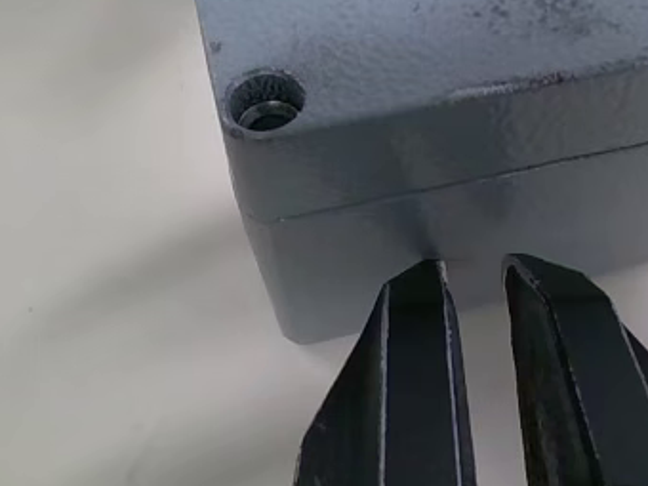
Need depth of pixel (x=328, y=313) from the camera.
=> 110mm.
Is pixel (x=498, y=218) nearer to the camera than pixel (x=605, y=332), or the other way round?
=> Pixel (x=605, y=332).
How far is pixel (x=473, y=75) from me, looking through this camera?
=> 73mm.
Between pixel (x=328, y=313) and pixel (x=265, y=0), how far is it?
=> 47mm.
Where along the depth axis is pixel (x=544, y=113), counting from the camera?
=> 77mm.
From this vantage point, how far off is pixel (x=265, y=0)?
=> 79mm.
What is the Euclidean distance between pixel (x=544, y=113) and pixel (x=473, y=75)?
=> 10mm.
